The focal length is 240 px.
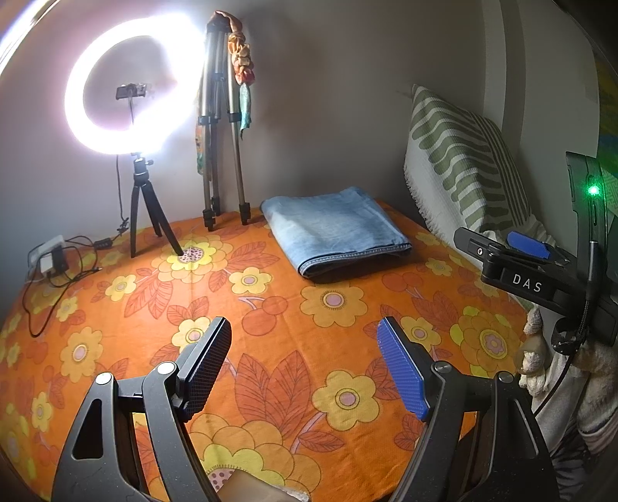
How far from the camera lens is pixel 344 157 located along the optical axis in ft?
2.135

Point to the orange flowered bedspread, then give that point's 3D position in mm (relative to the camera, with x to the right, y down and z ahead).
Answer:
[269, 308], at (-51, 76, 335)

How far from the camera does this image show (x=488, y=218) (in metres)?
0.494

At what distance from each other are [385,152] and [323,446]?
76.6cm

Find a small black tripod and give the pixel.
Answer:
[131,89]

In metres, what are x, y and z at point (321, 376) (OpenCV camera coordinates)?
(0.019, 0.139, 0.250)

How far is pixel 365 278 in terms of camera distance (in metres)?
0.406

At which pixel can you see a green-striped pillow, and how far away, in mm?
(459, 165), 519 mm

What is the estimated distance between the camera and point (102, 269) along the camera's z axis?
14.95 inches

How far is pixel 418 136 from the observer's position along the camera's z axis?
1.934 feet

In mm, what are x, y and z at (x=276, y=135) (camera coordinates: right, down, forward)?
(-74, -307, 548)

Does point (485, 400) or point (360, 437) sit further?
point (360, 437)

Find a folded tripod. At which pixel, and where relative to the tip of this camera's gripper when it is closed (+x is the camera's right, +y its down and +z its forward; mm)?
(236, 141), offset (-144, -274, 314)

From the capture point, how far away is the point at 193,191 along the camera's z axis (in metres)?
0.541

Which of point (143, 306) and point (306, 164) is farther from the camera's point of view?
point (306, 164)

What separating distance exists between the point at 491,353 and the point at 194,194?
70.9 cm

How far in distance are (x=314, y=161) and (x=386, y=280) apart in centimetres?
39.6

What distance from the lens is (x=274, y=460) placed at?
16.5cm

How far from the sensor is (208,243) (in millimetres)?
476

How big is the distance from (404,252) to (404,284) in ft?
0.264

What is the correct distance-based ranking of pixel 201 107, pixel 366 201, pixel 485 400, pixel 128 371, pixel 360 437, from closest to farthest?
pixel 485 400
pixel 360 437
pixel 128 371
pixel 201 107
pixel 366 201
